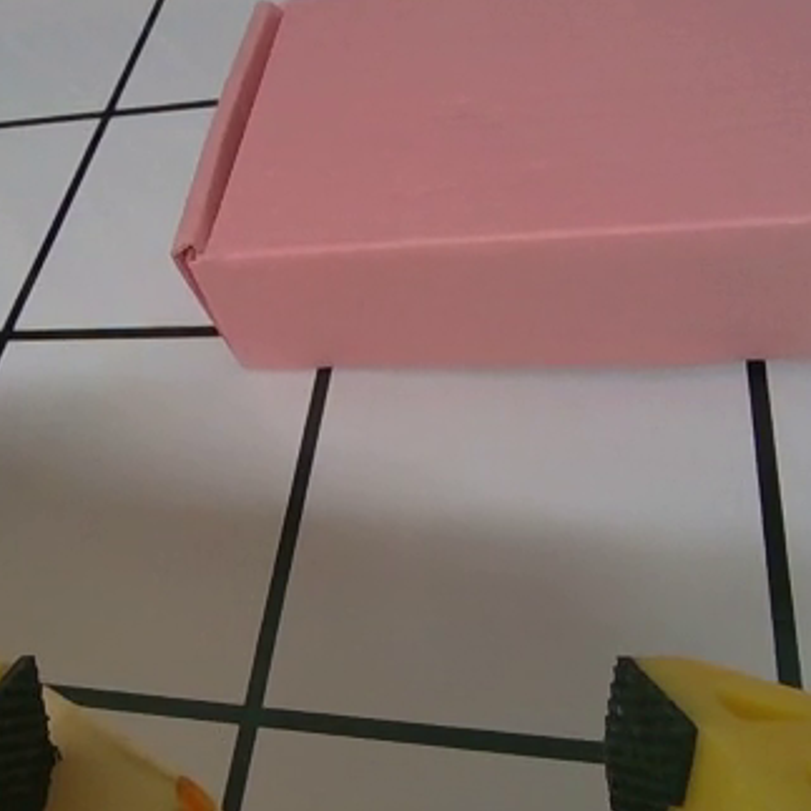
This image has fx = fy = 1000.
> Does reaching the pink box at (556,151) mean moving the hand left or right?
right
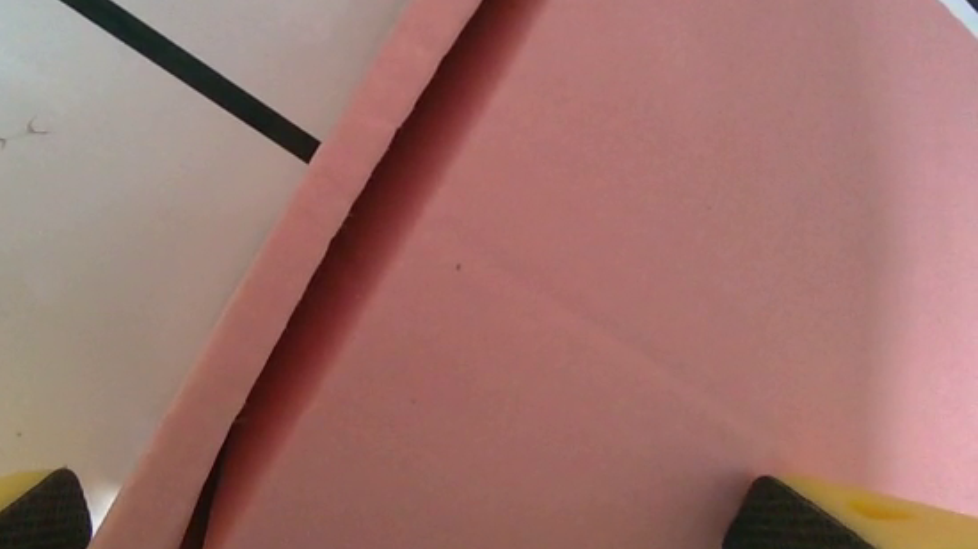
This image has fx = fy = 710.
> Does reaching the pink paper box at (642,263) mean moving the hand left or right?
right
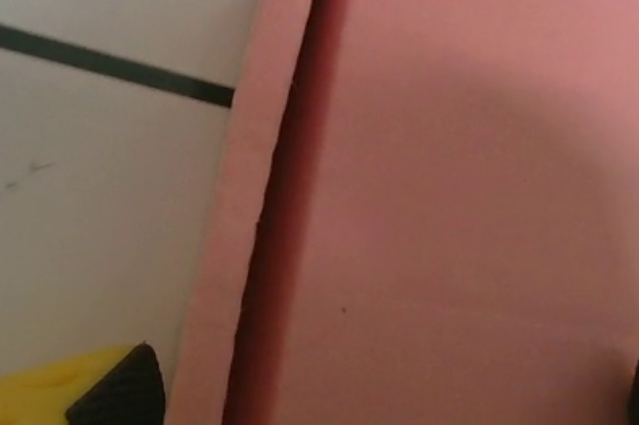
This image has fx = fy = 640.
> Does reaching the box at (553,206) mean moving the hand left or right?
right
